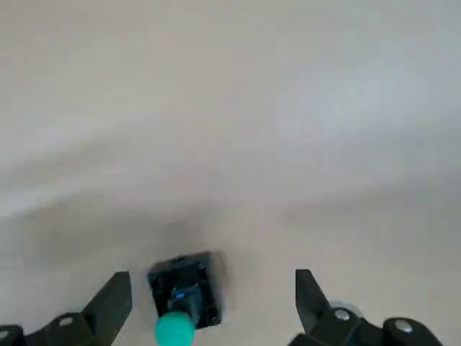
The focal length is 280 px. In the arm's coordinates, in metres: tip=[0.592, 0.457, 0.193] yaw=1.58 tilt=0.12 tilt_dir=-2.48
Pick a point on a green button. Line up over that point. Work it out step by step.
Green button: at (174, 330)
Where the gripper would land: (236, 215)
Error right in the picture ≈ -0.058 m
Error up in the picture ≈ -0.101 m
Picture right, in the arm's axes = (cos(yaw), sin(yaw)) = (cos(1.58), sin(1.58)) = (-0.009, 1.000)
Picture up, in the arm's axes = (-sin(yaw), cos(yaw)) = (-1.000, -0.009)
Move = error right × picture right + error up × picture up = -0.058 × (-0.009, 1.000) + (-0.101) × (-1.000, -0.009) = (0.102, -0.057) m
Goal = tip + move = (0.592, 0.457) + (0.102, -0.057) = (0.694, 0.400) m
Length of the move = √(0.102² + (-0.057)²) = 0.117 m
Lined up before moving (within 0.02 m)? 0.117 ≥ 0.02, so no
